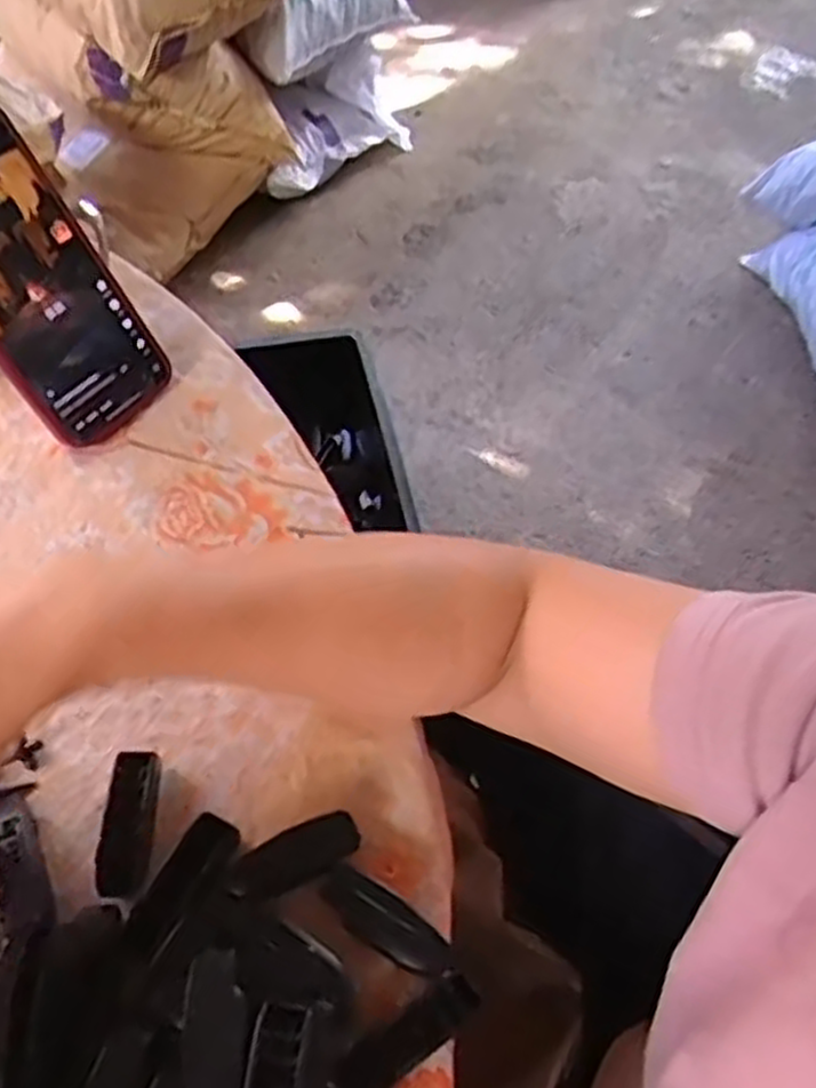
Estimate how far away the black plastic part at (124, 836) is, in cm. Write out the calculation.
Edges: (141, 752), (114, 901)
Actual size ≈ 6.0 cm
Apparent size = sqrt((141 - 114)^2 + (901 - 752)^2) = 151 px
Focal length ≈ 860 px
Depth = focal length * actual size / apparent size = 860 * 6.0 / 151 = 34.2 cm
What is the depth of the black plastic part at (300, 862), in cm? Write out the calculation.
Edges: (227, 893), (355, 825)
Actual size ≈ 5.6 cm
Apparent size = sqrt((355 - 227)^2 + (893 - 825)^2) = 145 px
Depth = focal length * actual size / apparent size = 860 * 5.6 / 145 = 33.2 cm
